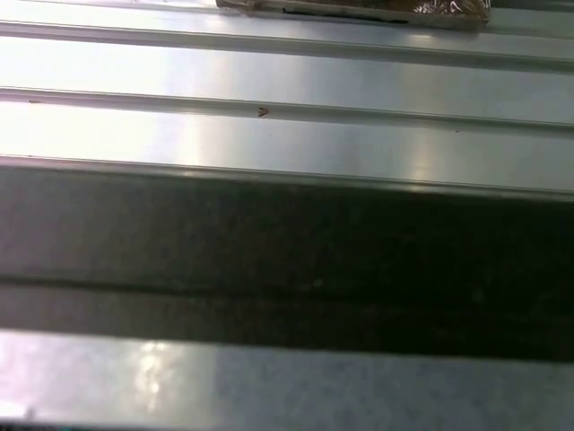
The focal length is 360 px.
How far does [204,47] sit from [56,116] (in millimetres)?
95

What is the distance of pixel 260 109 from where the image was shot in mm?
210

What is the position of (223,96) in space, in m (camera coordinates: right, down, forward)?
(-0.036, -0.072, 0.207)

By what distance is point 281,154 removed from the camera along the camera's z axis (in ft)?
0.674

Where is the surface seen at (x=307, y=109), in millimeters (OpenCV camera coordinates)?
(13, -64, 207)

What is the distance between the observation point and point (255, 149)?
0.206 m

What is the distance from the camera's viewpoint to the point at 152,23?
21.0 cm

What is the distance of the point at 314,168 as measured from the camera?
204 mm

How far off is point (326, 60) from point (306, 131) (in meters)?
0.044

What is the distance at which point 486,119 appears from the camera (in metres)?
0.206

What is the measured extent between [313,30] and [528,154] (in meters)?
0.146

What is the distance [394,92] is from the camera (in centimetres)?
20.7

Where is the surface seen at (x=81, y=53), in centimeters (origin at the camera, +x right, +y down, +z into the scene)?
(-12.0, -9.8, 20.7)

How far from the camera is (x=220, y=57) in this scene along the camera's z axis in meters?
0.209

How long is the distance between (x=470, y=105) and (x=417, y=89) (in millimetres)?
32

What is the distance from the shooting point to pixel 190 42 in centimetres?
21.0

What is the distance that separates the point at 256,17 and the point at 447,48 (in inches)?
4.51

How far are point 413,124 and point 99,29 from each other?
0.639 feet
